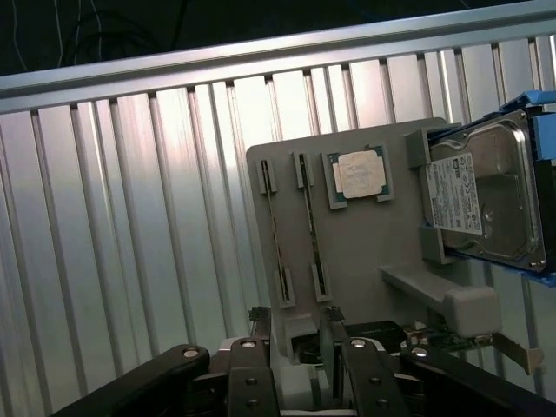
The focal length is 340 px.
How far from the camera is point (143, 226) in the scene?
1.144ft

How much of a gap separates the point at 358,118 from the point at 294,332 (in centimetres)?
22.1

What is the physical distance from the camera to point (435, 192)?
31.1 cm

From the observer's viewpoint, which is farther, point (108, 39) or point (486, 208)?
point (108, 39)

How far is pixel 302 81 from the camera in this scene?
35.2cm

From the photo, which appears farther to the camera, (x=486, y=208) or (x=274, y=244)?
(x=274, y=244)

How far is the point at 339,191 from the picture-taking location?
13.10 inches

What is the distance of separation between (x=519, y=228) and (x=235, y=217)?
0.24 meters

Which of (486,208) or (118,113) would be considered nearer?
(486,208)

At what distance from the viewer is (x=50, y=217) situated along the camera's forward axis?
348 millimetres

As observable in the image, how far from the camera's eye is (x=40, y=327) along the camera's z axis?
348 millimetres

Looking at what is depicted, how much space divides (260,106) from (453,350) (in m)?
0.28

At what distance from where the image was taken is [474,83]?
13.99 inches

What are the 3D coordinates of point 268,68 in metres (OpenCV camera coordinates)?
(-0.008, -0.148, 0.349)

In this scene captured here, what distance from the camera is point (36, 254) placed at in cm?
34.7

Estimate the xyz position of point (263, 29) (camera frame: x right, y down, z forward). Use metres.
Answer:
(-0.046, -0.635, 1.174)

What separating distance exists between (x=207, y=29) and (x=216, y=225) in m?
1.06

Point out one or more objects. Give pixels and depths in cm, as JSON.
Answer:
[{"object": "square silver processor chip", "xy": [358, 174], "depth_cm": 33.2}, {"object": "tray", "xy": [365, 252], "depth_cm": 34.6}, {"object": "outer ram stick", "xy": [275, 233], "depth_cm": 33.9}, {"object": "silver hard drive", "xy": [482, 200], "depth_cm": 24.6}]
